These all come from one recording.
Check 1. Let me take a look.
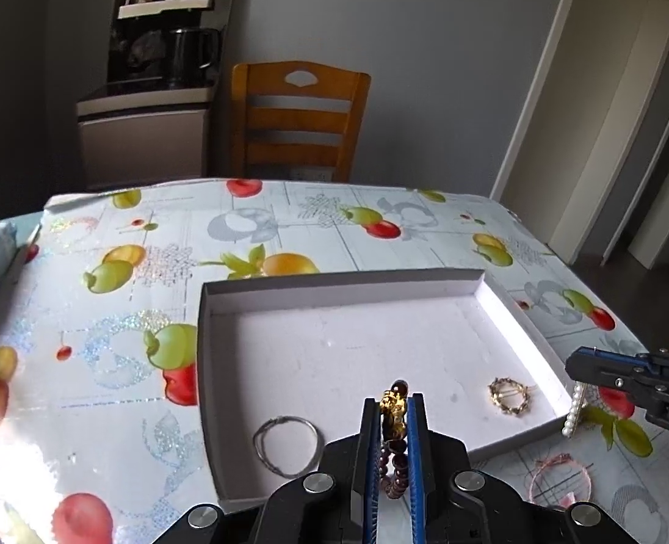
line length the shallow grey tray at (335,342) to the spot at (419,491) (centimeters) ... 25.4
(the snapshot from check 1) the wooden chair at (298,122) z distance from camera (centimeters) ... 111.4
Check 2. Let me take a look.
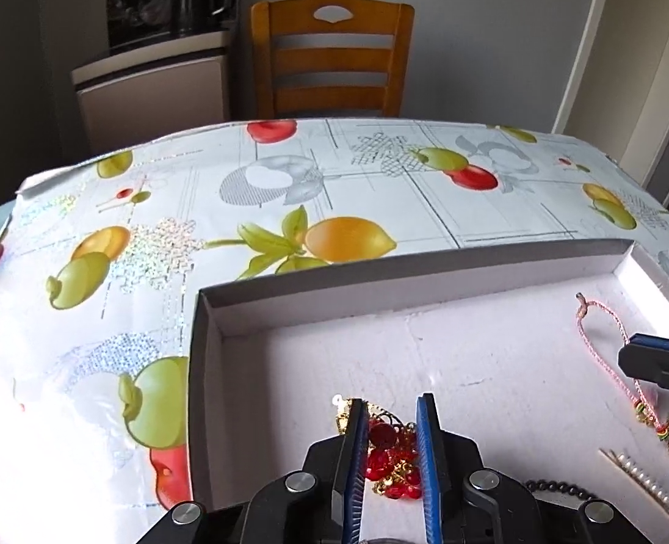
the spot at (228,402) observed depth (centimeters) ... 16.7
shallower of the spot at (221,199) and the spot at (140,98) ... spot at (221,199)
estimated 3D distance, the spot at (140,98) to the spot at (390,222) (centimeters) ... 80.3
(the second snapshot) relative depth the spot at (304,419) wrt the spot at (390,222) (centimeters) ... -11.5
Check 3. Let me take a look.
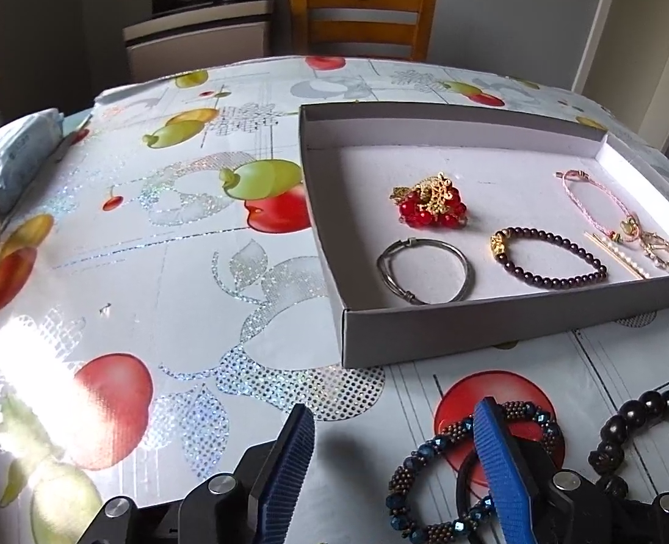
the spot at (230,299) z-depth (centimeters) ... 17.6
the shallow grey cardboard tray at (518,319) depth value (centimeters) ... 13.7
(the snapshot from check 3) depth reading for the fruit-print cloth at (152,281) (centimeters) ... 18.5
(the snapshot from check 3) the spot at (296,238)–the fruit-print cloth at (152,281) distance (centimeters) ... 8.3
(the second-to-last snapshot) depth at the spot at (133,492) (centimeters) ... 13.5
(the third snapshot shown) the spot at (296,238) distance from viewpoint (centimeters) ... 20.7
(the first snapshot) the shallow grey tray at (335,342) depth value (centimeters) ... 32.8
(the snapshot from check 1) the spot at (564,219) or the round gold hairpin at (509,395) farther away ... spot at (564,219)
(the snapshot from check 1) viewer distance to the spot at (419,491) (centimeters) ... 7.5
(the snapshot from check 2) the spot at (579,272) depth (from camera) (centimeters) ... 22.7
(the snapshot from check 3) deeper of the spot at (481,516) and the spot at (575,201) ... spot at (575,201)
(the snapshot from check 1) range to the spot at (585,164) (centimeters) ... 196.2
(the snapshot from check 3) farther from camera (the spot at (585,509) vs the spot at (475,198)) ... spot at (475,198)
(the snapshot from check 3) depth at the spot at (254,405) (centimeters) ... 13.7
